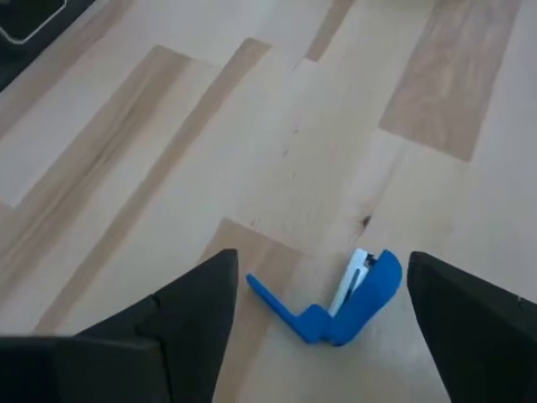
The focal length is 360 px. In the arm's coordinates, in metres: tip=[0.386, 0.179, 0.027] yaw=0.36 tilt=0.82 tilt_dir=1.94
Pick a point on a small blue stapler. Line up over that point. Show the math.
Small blue stapler: pixel (336, 305)
Going straight down, the gripper lands at: (316, 291)
Offset right in the picture ≈ 0.006 m
Offset up in the picture ≈ -0.007 m
Picture right, in the arm's axes = (cos(yaw), sin(yaw)) = (cos(0.36), sin(0.36)) = (0.936, 0.352)
Picture up, in the arm's axes = (-sin(yaw), cos(yaw)) = (-0.352, 0.936)
Move = offset right × picture right + offset up × picture up = 0.006 × (0.936, 0.352) + (-0.007) × (-0.352, 0.936) = (0.008, -0.004) m
New position = tip + move = (0.386, 0.179) + (0.008, -0.004) = (0.394, 0.175) m
Distance to move = √(0.008² + (-0.004)²) = 0.009 m
Already lined up (within 0.02 m)? 0.009 < 0.02, so yes
